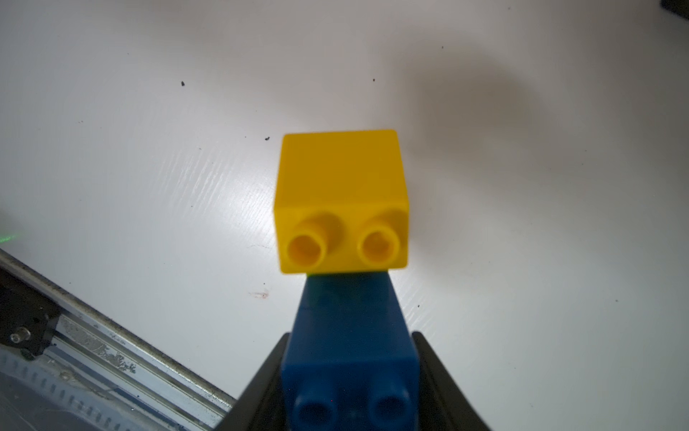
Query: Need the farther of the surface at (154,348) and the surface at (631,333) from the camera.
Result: surface at (154,348)
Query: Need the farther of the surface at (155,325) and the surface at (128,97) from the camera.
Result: surface at (155,325)
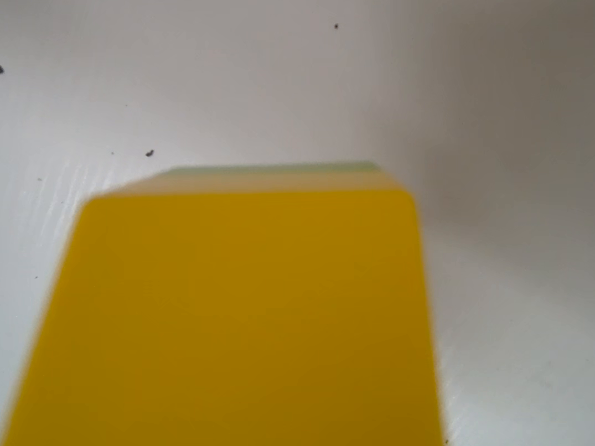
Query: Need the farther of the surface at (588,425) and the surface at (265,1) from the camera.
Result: surface at (588,425)
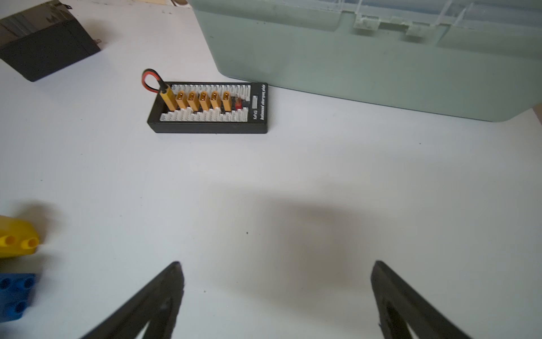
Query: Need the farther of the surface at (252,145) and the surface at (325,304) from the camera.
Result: surface at (252,145)
